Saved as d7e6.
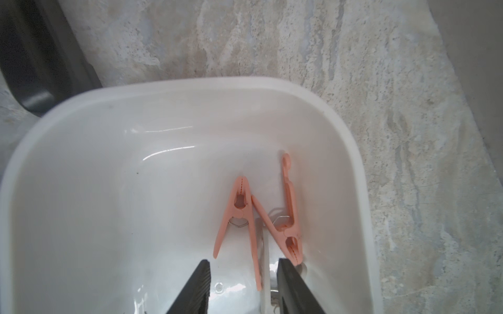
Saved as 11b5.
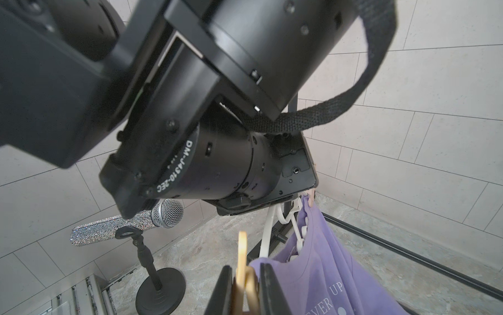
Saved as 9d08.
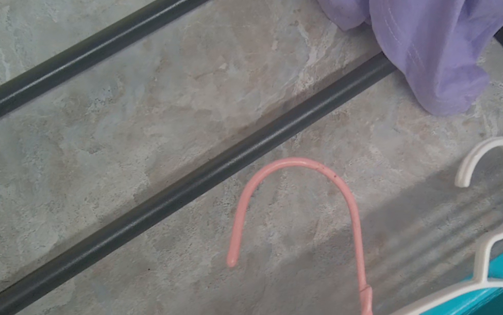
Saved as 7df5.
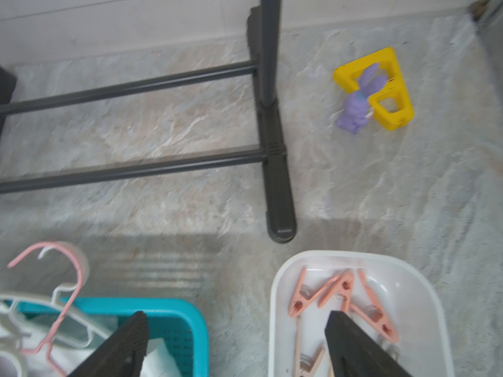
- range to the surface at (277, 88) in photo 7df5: 38 centimetres
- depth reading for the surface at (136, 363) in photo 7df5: 8 centimetres
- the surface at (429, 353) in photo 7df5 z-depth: 22 centimetres
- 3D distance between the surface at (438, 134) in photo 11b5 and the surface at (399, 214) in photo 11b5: 25 centimetres
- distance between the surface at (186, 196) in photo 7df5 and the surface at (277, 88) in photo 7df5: 24 centimetres
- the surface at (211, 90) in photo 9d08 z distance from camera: 35 centimetres
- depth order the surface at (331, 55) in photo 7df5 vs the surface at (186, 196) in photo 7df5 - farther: the surface at (331, 55) in photo 7df5
